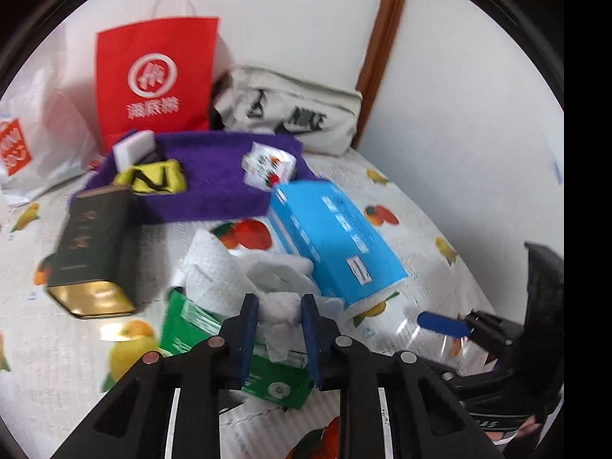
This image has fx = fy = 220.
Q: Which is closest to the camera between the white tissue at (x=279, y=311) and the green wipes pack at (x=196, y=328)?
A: The white tissue
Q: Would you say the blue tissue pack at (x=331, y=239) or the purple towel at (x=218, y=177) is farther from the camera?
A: The purple towel
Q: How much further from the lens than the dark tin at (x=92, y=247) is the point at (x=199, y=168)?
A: 0.196 m
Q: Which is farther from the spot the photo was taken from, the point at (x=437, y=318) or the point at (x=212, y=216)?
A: The point at (x=212, y=216)
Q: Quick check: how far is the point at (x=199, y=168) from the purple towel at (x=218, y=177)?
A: 0.041 m
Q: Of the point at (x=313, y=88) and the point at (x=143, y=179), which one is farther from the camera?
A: The point at (x=313, y=88)
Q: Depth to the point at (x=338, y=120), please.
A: 0.427 m
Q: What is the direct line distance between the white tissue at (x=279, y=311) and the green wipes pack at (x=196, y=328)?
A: 0.068 m
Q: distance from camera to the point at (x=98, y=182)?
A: 0.214 m
